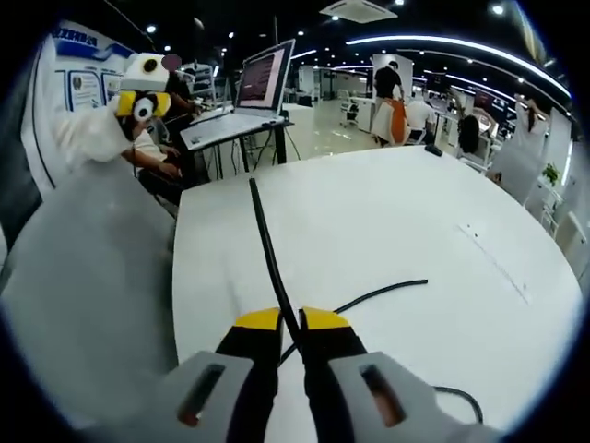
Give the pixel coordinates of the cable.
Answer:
(267, 249)

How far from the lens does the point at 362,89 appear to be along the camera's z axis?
4342mm

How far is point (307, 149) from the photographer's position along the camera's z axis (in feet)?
7.062

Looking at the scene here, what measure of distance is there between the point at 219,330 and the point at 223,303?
1.66 inches

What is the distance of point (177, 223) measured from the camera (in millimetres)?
379

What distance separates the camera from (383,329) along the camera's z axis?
0.195 meters

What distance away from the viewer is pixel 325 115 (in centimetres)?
438.5

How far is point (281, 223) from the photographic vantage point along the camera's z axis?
0.364 metres

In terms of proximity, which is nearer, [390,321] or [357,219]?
[390,321]

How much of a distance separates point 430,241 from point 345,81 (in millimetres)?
5792

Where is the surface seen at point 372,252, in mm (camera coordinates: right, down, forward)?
(127, 50, 297)

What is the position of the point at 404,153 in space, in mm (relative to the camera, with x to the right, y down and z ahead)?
(449, -280, 674)

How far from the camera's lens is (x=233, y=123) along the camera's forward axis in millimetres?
500

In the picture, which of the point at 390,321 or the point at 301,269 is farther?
the point at 301,269

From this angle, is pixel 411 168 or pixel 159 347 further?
pixel 411 168

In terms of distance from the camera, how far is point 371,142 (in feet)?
10.305

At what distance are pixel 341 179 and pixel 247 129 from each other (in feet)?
0.893

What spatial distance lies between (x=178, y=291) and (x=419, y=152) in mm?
967
